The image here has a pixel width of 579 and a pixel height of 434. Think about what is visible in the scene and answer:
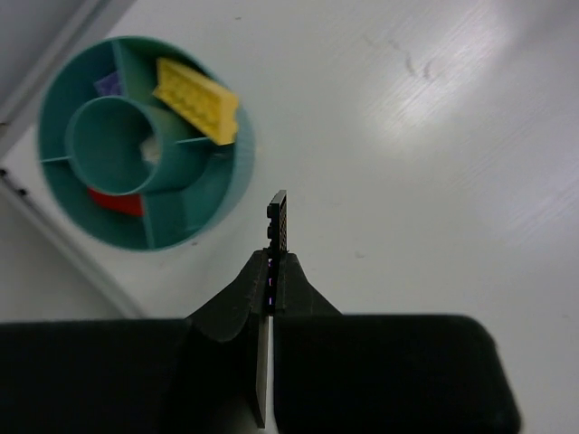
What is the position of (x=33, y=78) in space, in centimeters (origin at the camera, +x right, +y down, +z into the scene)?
(-26.7, -14.3, 36.1)

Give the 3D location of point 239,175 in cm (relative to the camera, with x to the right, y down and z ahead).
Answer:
(-3.9, -3.0, 25.8)

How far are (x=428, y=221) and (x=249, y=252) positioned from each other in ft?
0.563

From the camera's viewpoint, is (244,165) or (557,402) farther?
(557,402)

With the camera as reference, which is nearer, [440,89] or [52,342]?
[52,342]

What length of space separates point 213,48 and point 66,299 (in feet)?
1.103

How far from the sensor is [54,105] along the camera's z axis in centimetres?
25.7

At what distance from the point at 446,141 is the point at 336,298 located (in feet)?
0.582

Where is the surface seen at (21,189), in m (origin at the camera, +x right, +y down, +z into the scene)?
(-0.295, -0.030, 0.381)

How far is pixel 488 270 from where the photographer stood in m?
0.327

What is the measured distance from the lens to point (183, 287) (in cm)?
35.9

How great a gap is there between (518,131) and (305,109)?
0.189 m

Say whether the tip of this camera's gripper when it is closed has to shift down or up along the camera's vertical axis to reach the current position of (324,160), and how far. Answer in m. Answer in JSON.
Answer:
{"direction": "up", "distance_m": 0.071}

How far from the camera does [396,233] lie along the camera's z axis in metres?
0.330

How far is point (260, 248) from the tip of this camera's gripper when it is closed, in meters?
0.198

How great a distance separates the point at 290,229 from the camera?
340mm

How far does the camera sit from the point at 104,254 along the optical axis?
36.0 centimetres

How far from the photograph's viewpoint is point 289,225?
339 mm

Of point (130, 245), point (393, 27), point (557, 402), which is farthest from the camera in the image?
point (557, 402)

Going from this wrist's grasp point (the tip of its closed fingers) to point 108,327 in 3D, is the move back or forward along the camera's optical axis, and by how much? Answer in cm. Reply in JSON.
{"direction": "back", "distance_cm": 11.6}

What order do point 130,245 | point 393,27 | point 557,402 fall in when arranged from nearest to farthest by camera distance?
point 130,245 < point 393,27 < point 557,402

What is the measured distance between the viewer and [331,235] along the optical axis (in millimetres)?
337

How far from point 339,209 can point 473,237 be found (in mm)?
125

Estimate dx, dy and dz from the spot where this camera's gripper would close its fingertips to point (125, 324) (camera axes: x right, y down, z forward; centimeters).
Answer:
(-0.9, -0.8, -11.5)

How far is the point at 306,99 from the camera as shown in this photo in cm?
32.2

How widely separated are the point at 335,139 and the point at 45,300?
0.370 m
